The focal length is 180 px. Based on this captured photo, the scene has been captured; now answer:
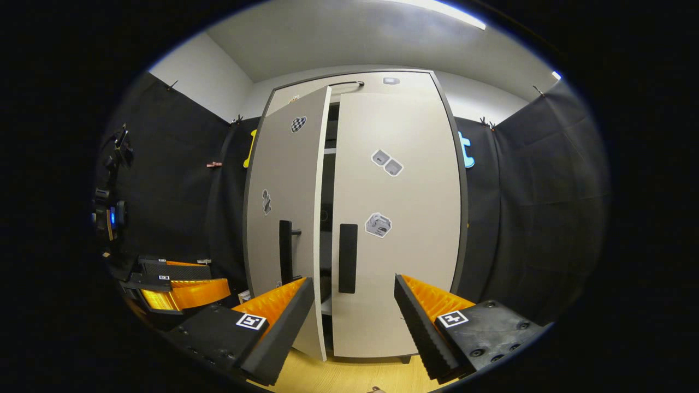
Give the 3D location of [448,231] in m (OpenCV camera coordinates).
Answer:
(0.172, 0.060, 0.267)

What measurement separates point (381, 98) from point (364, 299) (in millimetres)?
437

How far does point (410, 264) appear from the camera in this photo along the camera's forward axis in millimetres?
266

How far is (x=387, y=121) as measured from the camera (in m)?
0.288

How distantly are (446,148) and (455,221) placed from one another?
15.6cm

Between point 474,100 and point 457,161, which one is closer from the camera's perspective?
point 457,161

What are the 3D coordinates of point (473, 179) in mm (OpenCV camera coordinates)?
(782, -154, 905)

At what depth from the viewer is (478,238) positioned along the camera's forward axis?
2.818 feet

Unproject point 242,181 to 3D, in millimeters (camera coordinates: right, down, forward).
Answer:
(-831, -169, 1135)

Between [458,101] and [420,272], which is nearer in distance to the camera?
[420,272]

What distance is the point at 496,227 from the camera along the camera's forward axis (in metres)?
0.823

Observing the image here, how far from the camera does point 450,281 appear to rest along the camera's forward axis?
0.256m

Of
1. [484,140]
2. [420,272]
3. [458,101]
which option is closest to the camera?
[420,272]

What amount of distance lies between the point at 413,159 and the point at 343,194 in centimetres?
14.1

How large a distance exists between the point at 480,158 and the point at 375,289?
115.7 centimetres

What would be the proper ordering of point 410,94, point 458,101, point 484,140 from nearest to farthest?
point 410,94 < point 484,140 < point 458,101

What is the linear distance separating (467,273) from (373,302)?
986mm

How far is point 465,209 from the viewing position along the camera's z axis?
0.881ft

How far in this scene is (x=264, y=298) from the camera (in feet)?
0.297

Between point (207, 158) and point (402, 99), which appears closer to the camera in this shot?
point (402, 99)

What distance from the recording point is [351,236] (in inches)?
9.65

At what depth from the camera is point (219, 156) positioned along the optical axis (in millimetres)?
1212

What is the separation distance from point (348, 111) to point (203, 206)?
1432mm
